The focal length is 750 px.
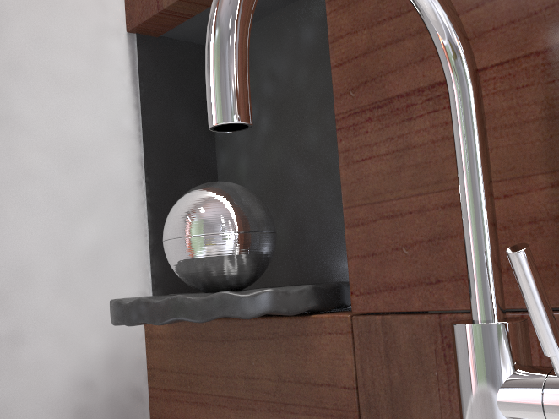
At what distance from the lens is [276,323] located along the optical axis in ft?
2.09

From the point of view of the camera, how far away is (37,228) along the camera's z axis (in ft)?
2.44

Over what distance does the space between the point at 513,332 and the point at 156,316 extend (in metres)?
0.30

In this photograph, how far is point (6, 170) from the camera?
28.8 inches

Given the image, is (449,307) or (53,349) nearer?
(449,307)

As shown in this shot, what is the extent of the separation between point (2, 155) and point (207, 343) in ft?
0.89

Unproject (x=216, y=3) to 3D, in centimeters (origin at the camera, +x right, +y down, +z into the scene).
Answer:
(-3, -9, 32)

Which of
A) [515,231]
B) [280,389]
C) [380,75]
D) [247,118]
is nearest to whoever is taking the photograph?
[247,118]

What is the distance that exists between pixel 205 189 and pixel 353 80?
17 cm

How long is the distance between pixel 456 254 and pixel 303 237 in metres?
0.30

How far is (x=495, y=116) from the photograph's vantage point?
47 cm

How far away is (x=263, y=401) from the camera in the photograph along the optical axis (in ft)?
2.13

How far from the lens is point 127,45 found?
0.84m

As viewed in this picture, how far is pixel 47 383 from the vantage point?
73 centimetres

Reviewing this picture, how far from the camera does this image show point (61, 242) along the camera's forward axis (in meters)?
0.76

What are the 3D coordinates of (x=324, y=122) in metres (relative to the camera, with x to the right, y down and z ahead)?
(0.05, -0.09, 0.76)

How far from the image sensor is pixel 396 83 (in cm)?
54

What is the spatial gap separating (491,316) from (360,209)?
0.17 metres

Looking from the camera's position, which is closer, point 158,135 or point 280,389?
point 280,389

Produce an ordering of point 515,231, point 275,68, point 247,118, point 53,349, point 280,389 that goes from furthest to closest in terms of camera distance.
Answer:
point 275,68 → point 53,349 → point 280,389 → point 515,231 → point 247,118

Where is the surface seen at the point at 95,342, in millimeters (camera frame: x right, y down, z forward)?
(-190, 137, 768)

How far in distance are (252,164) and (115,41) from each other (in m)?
0.20

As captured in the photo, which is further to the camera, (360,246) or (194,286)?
(194,286)
